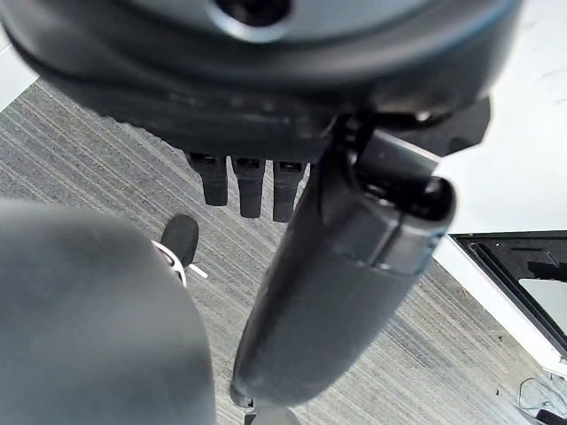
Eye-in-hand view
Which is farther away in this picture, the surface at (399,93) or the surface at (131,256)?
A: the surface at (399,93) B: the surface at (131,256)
B: the surface at (131,256)
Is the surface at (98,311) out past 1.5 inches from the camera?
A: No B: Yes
B: Yes
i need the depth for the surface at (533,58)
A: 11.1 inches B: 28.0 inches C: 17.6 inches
A: 11.1 inches
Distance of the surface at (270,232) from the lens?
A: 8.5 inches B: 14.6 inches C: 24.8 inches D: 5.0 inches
C: 24.8 inches
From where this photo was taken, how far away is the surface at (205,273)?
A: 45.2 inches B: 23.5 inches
B: 23.5 inches
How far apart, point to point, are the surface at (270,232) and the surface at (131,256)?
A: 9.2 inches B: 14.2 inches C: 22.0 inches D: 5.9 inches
C: 22.0 inches
